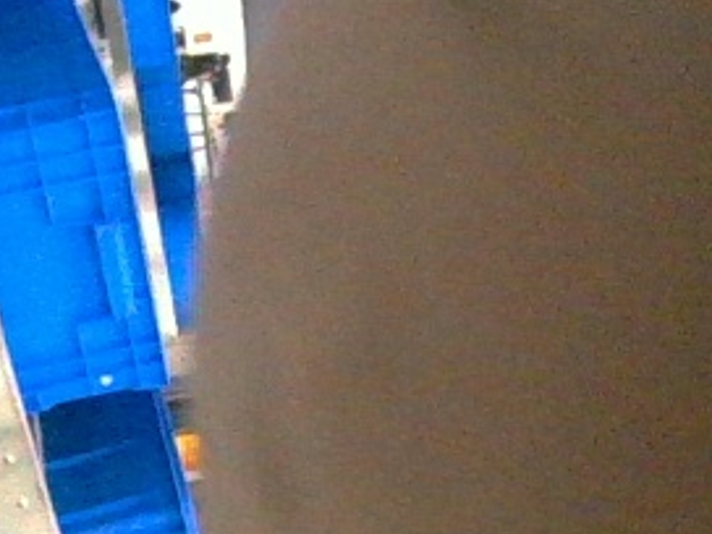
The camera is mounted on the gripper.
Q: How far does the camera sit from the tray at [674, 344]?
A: 5.3 centimetres
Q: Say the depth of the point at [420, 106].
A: 6.2 centimetres
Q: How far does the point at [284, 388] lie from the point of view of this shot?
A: 6.8 centimetres
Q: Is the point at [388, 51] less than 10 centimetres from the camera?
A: yep
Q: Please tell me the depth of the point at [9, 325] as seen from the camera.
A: 96.5 centimetres
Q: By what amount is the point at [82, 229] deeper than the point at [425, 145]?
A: 84.4 centimetres
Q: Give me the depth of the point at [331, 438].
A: 6.5 centimetres
